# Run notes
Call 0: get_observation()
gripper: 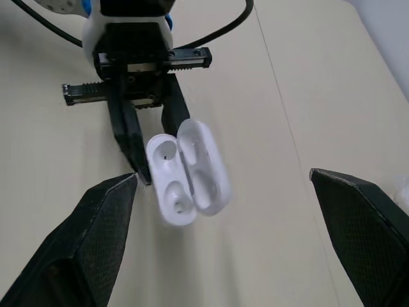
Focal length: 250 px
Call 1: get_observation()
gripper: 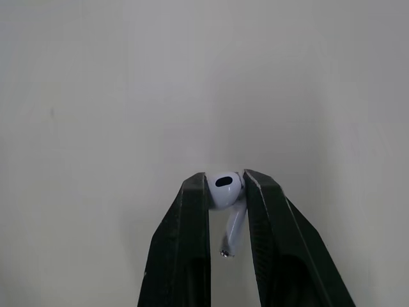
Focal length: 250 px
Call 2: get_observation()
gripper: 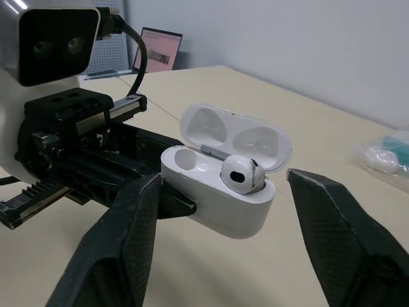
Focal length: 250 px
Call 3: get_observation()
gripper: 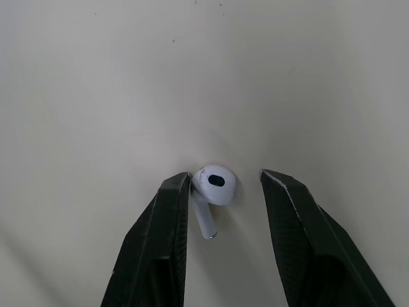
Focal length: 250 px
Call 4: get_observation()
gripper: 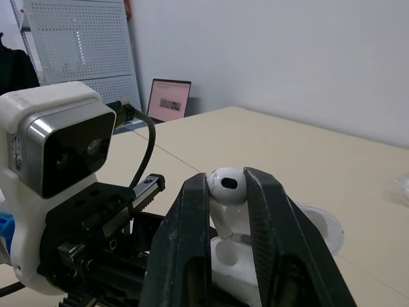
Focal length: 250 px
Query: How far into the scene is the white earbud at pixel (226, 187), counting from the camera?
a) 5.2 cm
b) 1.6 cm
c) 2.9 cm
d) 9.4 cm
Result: d)
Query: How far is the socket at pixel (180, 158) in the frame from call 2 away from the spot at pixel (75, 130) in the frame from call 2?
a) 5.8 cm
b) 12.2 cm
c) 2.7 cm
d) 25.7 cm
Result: a)
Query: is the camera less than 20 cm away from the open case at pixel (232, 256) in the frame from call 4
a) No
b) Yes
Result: b)
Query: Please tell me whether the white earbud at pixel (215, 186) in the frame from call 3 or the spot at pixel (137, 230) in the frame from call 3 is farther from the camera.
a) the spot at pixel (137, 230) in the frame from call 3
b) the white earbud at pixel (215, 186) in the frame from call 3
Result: b)
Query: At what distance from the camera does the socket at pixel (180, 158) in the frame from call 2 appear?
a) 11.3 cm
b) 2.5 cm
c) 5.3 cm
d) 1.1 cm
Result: a)
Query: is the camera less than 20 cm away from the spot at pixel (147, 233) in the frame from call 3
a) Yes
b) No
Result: a)
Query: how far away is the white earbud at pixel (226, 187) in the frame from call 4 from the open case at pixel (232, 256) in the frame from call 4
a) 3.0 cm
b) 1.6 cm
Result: a)
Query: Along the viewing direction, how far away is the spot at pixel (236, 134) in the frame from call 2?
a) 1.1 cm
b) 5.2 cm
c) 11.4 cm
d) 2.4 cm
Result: c)
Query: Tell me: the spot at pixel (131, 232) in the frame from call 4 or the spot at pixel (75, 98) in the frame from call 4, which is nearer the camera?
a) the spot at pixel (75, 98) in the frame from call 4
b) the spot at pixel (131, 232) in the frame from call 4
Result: a)
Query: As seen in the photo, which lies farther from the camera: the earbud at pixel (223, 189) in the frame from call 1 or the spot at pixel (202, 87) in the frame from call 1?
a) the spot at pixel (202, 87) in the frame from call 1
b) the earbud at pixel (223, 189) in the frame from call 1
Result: a)
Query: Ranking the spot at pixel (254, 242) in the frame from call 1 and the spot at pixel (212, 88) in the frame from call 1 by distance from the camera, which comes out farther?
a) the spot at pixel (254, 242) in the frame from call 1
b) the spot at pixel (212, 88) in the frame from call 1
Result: b)
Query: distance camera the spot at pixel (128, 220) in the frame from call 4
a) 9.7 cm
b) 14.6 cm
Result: b)
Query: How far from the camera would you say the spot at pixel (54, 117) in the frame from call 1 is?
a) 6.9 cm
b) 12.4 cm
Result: b)
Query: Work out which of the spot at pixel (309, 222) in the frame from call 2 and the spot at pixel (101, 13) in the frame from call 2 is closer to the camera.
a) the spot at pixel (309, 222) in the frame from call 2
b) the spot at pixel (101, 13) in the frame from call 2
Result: a)
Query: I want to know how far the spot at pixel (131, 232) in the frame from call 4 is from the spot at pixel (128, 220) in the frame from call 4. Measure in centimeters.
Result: 1.3 cm
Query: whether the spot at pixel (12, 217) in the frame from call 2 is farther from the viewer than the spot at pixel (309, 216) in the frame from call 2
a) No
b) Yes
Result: b)
